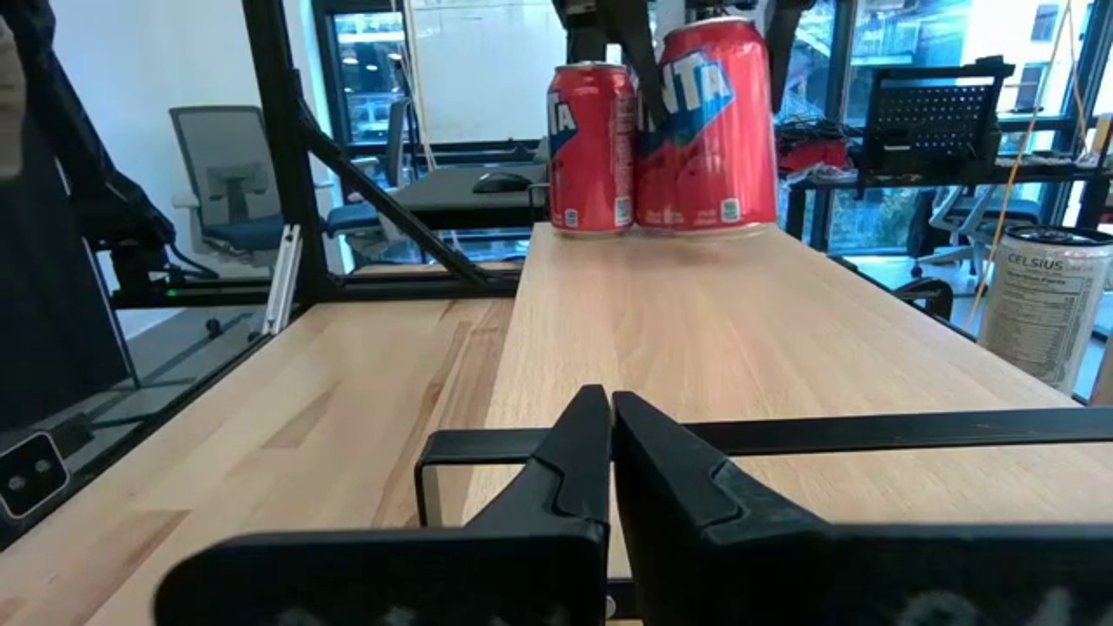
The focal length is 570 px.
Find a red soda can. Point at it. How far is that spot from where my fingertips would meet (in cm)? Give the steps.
Where the fingertips would meet: pixel (622, 410), depth ≈ 10.9 cm
Red soda can: pixel (588, 87), depth ≈ 36.6 cm
Ahead = object depth - fingertip depth = 36.6 - 10.9 = 25.7 cm
Right of the fingertips ≈ 0.3 cm
Down from the fingertips ≈ -16.6 cm
Total distance = sqrt(ahead^2 + right^2 + down^2) = sqrt(25.7^2 + 0.3^2 + (-16.6)^2) = 30.6 cm
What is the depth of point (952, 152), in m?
2.439
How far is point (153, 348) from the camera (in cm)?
265.5
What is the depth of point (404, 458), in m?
0.420
